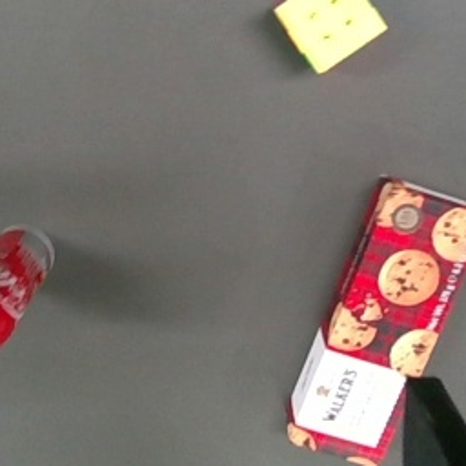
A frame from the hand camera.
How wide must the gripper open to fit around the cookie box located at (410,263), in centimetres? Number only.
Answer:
8.9
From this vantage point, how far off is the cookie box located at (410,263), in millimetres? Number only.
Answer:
553
